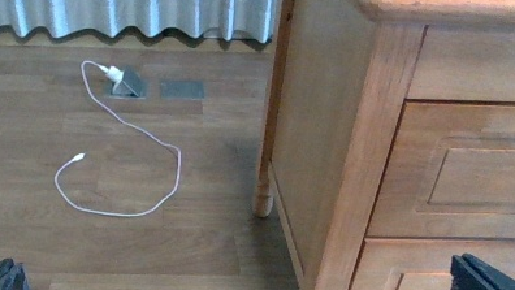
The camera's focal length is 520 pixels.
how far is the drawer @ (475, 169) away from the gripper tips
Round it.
Looks like 0.45 meters.
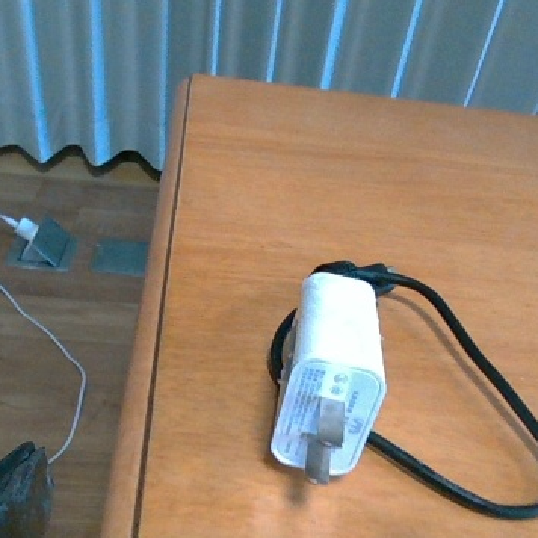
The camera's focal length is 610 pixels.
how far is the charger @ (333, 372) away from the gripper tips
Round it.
Looks like 0.06 meters.
